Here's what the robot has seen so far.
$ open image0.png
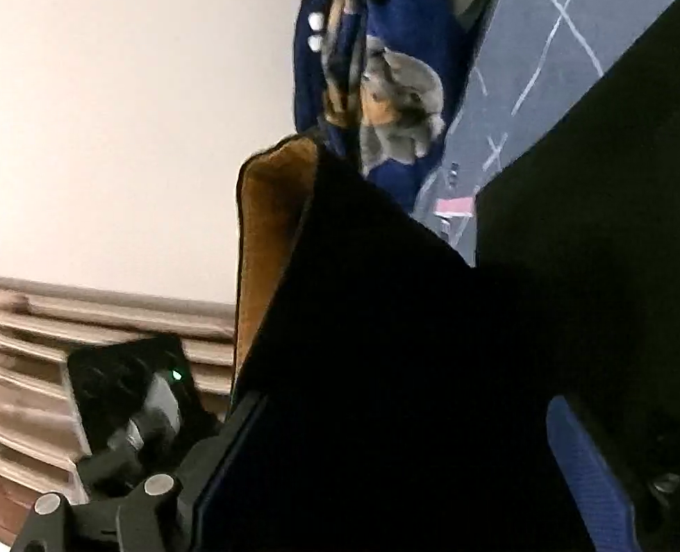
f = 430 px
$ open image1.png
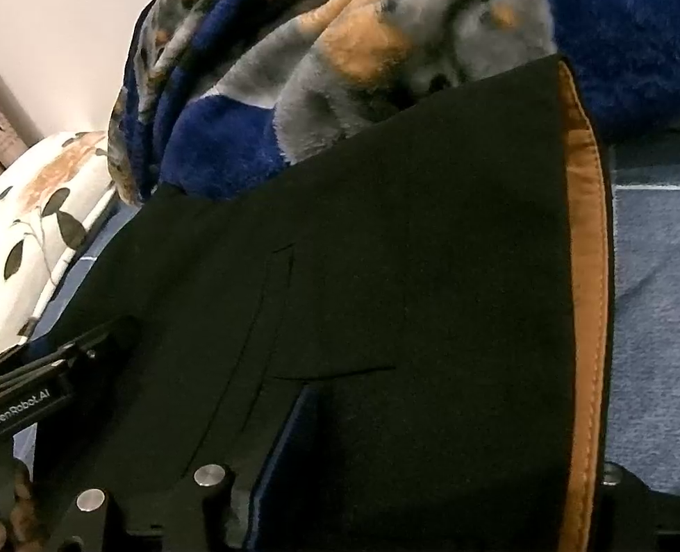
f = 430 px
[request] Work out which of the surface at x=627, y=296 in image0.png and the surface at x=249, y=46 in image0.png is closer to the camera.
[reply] the surface at x=627, y=296 in image0.png
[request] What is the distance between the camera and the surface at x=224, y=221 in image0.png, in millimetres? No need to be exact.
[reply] 985 mm
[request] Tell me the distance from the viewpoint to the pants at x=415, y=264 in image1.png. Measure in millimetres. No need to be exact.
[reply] 111 mm
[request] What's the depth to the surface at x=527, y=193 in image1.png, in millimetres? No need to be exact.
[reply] 95 mm
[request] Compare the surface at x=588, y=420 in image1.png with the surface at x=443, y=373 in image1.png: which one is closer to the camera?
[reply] the surface at x=588, y=420 in image1.png
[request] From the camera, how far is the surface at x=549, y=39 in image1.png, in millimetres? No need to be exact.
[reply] 137 mm
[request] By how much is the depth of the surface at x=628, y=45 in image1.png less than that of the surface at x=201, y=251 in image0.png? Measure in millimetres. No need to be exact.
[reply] 986 mm
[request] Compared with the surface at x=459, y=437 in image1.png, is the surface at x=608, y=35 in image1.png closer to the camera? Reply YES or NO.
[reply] NO
